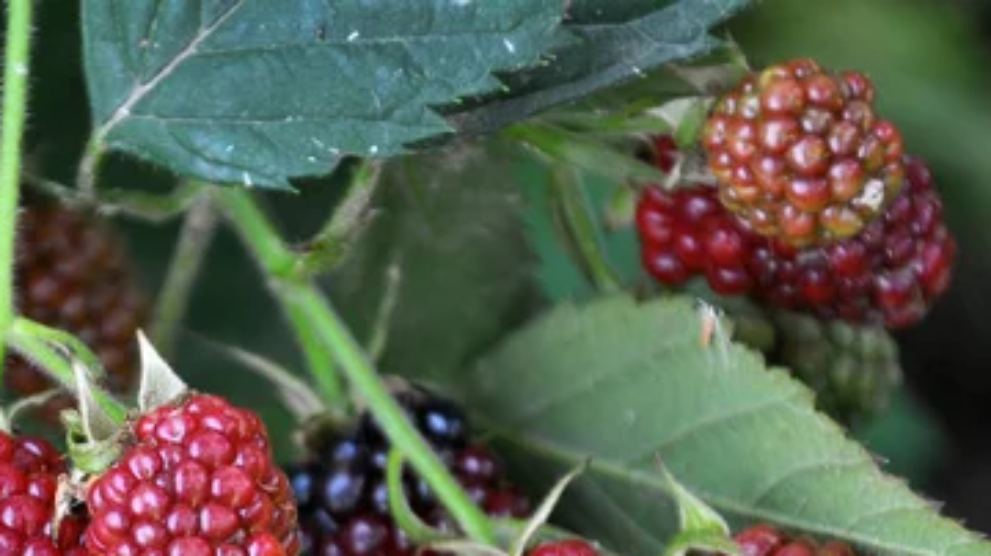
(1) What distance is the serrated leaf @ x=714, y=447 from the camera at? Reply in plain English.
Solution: Somewhere near 21 centimeters.
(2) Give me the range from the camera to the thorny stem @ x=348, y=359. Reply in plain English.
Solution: 21 centimeters, roughly.
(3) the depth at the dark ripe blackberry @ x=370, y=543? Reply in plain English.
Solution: 21 centimeters, roughly.
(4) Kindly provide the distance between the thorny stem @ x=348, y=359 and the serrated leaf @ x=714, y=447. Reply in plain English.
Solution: 3 centimeters
